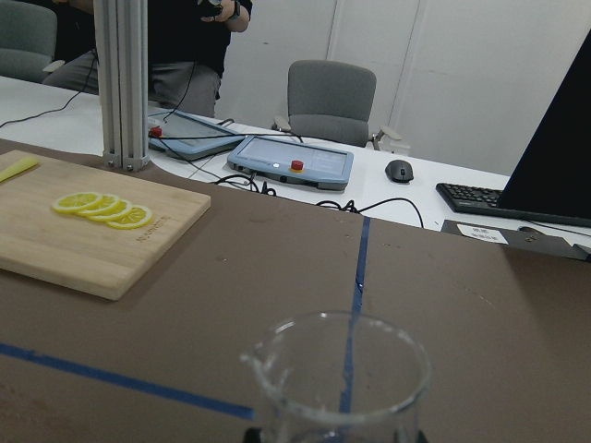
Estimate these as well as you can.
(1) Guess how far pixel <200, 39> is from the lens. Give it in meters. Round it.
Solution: 1.58
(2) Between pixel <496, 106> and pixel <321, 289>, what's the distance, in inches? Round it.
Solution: 89
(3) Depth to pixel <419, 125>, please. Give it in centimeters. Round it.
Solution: 248
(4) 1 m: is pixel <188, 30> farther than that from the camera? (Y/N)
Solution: Y
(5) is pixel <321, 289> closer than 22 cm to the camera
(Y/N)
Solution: N
